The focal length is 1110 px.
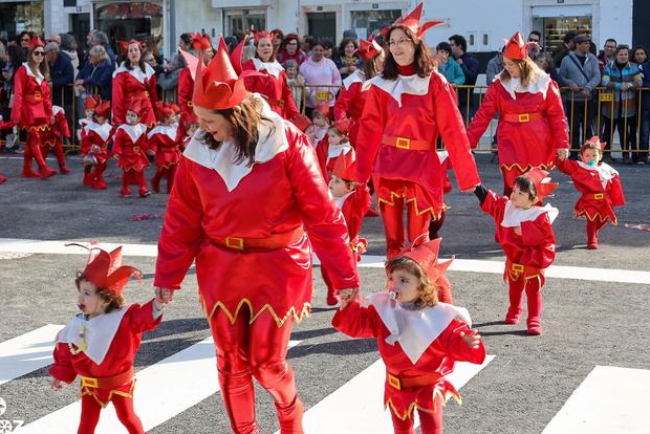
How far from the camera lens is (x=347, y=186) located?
7.82 metres

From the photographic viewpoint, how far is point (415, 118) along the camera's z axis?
7385 mm

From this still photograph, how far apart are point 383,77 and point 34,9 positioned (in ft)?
91.4

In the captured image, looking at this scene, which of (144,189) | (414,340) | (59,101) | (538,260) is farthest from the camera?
(59,101)

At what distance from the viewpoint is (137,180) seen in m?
14.1

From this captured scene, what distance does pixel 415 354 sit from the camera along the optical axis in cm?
468

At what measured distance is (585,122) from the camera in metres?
17.2

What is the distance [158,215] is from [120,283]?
7.57m

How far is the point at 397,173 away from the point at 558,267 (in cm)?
264

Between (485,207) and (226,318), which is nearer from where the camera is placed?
(226,318)

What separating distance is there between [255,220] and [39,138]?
11.8 meters

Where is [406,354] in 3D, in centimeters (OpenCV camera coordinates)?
(34, 58, 470)

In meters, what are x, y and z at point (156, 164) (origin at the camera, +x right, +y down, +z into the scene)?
(-2.15, -0.68, 14.14)

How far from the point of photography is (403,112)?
7.41 meters

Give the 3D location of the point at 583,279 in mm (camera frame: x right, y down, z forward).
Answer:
(2074, 500, 8970)

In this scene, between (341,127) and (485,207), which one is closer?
(485,207)

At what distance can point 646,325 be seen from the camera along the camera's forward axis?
24.5ft

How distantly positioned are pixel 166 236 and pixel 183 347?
90.9 inches

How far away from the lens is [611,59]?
17.6 meters

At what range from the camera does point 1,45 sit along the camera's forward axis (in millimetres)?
20670

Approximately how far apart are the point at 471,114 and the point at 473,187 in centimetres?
1156

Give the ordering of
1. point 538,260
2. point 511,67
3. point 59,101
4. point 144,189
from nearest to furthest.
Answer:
point 538,260 → point 511,67 → point 144,189 → point 59,101

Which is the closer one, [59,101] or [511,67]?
[511,67]
